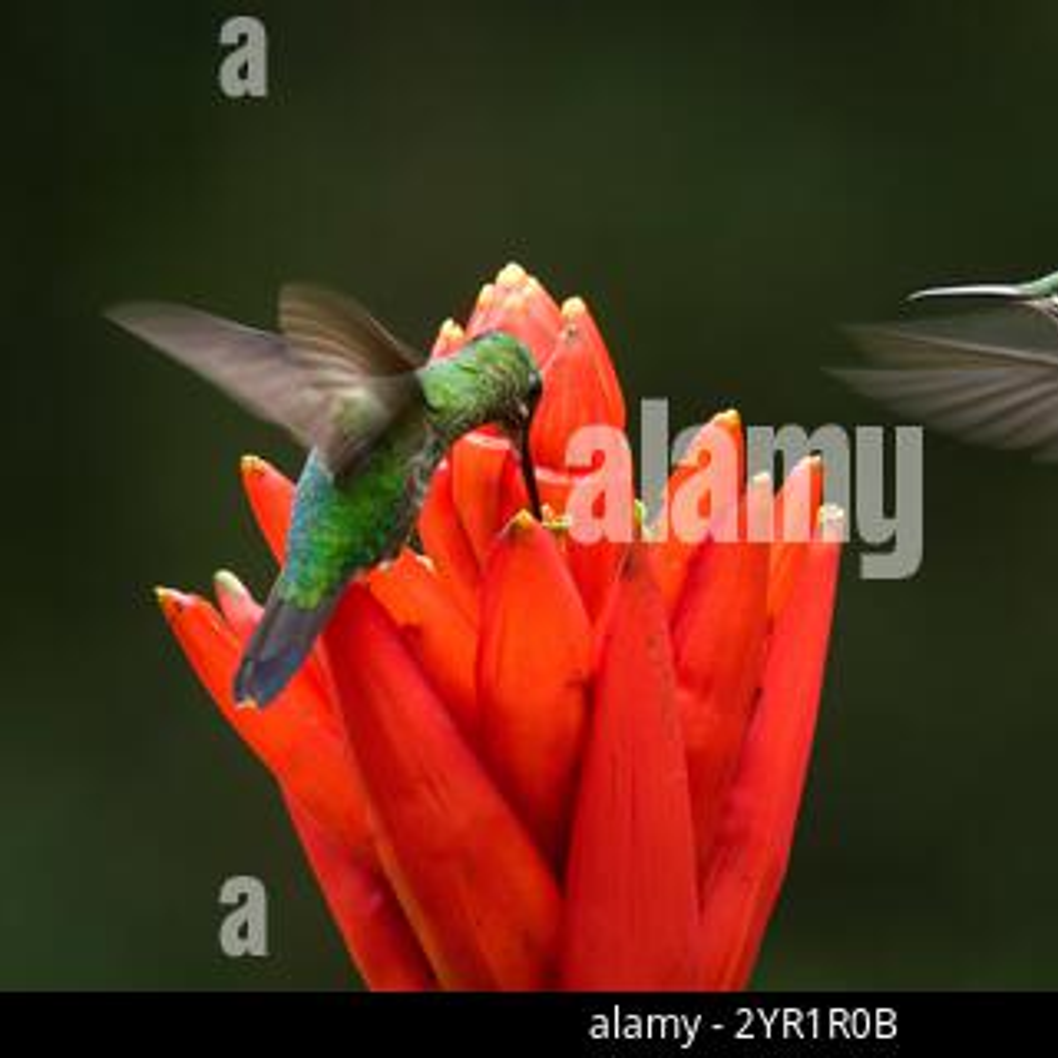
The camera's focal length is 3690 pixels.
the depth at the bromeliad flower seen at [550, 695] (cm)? 71.2cm, roughly.
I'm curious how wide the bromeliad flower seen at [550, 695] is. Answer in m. I'd put it at 0.136m.
